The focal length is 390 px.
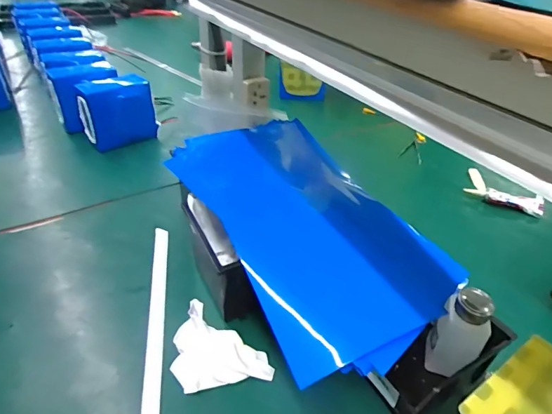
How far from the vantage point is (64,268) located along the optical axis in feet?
2.139

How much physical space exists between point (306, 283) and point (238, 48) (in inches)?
16.97

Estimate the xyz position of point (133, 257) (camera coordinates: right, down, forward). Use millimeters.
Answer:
(-235, 84, 660)

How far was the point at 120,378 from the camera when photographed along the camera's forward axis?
1.618 ft

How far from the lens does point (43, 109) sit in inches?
50.01

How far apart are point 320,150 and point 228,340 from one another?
0.332 m

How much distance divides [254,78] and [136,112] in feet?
1.174

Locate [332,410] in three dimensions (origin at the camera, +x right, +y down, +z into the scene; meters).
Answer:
(0.069, 0.249, 0.477)

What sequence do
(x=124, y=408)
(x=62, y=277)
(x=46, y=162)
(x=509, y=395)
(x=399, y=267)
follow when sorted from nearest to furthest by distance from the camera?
(x=509, y=395) → (x=124, y=408) → (x=399, y=267) → (x=62, y=277) → (x=46, y=162)

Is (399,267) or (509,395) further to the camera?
(399,267)

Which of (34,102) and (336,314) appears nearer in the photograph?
(336,314)

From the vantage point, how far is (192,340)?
0.522 meters

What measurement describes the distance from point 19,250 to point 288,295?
0.467 m

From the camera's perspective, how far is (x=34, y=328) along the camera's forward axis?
0.535 m

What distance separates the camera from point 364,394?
495mm

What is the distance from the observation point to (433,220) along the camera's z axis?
2.581 feet

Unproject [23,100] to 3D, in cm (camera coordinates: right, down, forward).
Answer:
(-76.9, -32.4, 122.8)

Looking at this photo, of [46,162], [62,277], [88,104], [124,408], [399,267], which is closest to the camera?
[124,408]

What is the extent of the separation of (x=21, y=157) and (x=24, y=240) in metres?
0.457

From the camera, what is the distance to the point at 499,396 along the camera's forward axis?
34.6 cm

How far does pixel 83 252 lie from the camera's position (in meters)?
0.693

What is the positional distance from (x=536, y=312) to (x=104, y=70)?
102.7cm

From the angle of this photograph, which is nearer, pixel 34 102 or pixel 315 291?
pixel 315 291
